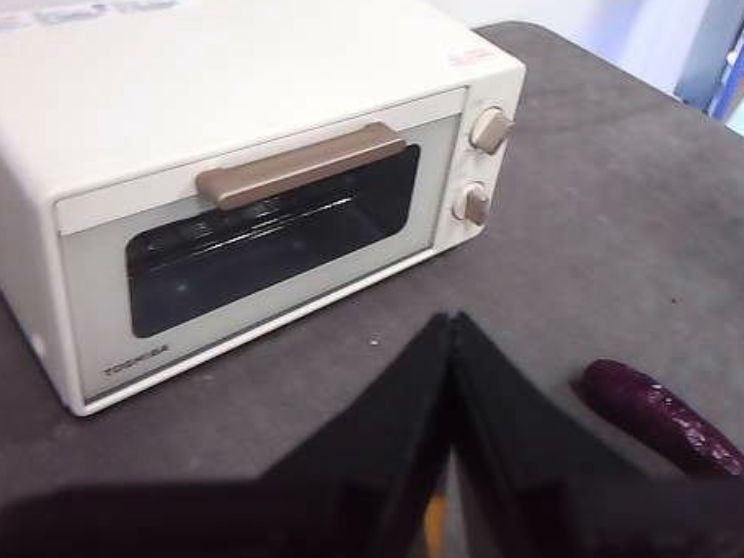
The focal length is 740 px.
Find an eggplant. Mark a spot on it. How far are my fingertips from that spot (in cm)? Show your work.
Where the fingertips would meet: pixel (455, 366), depth ≈ 12.3 cm
Eggplant: pixel (620, 392), depth ≈ 55.5 cm
Forward = object depth - fingertip depth = 55.5 - 12.3 = 43.2 cm
Right of the fingertips ≈ 12.7 cm
Down from the fingertips ≈ 12.3 cm
Distance = sqrt(forward^2 + right^2 + down^2) = sqrt(43.2^2 + 12.7^2 + 12.3^2) = 46.7 cm
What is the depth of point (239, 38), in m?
0.53
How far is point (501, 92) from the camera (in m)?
0.58
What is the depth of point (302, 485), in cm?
5.7
